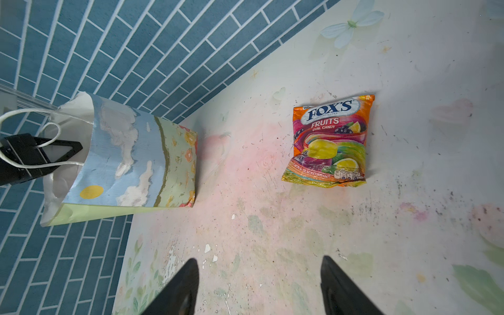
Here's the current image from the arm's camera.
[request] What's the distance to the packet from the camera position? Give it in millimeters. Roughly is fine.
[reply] 269 millimetres
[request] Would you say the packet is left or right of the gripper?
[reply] Right
